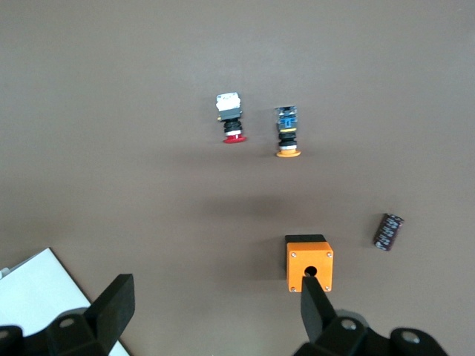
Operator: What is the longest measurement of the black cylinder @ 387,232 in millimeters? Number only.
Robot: 66
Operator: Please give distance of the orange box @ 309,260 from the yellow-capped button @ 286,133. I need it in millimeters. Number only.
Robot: 214
